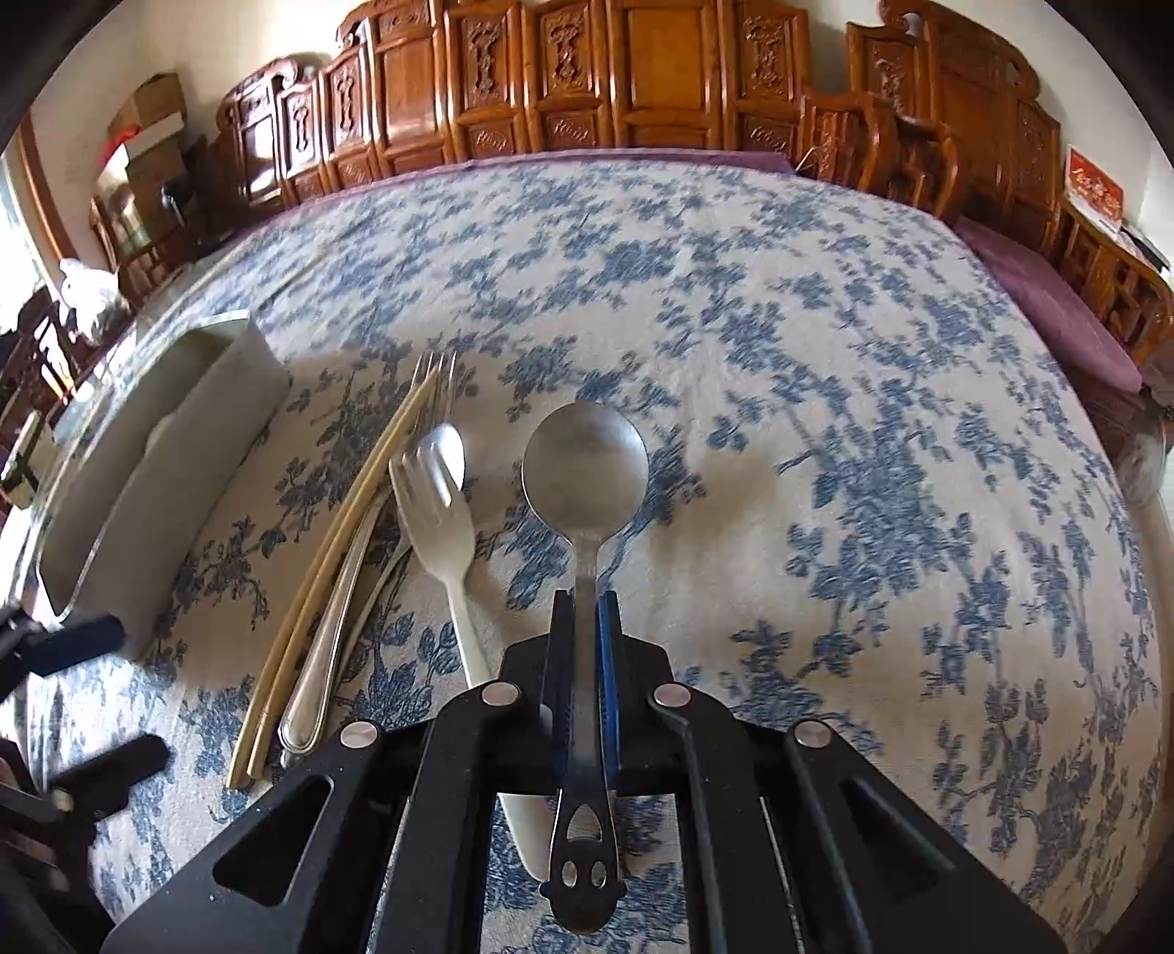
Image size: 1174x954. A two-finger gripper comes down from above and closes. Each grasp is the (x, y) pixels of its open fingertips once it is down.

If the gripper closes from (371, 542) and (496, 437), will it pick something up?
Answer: Yes

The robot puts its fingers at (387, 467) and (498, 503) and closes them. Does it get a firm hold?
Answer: No

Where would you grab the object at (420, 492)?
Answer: [[382, 513], [496, 487]]

